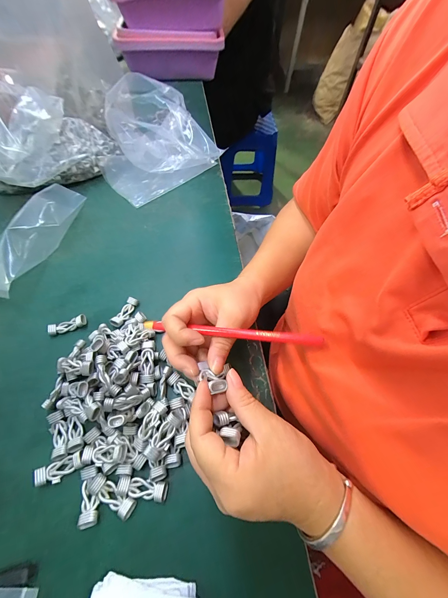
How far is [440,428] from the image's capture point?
13.0cm

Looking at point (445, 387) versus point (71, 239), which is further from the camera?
point (71, 239)

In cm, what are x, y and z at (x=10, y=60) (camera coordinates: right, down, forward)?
(-43.6, -48.7, 49.5)

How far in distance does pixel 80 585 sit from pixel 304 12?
222.8cm

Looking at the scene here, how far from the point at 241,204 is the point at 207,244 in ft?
3.504

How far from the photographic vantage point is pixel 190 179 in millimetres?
473

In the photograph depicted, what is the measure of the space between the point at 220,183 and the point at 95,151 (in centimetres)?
24.4

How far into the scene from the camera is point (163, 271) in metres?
0.372

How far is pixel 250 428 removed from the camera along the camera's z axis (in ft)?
0.567

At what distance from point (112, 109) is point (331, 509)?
673 millimetres

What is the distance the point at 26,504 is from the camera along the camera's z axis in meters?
0.228

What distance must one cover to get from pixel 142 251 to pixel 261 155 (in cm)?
105.7

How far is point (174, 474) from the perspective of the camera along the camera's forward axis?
0.237 m

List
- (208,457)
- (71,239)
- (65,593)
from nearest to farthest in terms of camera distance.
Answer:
(208,457) → (65,593) → (71,239)

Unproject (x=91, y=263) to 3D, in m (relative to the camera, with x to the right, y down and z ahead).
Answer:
(-0.207, -0.056, 0.379)

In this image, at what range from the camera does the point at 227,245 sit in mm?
392

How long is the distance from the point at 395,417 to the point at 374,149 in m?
0.180

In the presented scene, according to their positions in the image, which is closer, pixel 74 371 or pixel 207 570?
pixel 207 570

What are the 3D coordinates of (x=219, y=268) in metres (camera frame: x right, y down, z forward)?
(-0.007, -0.048, 0.375)

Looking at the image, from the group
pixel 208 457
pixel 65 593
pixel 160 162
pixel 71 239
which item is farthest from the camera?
pixel 160 162

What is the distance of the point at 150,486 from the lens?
0.229 m

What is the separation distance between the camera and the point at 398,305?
0.155 meters

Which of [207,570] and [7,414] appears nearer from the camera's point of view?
[207,570]
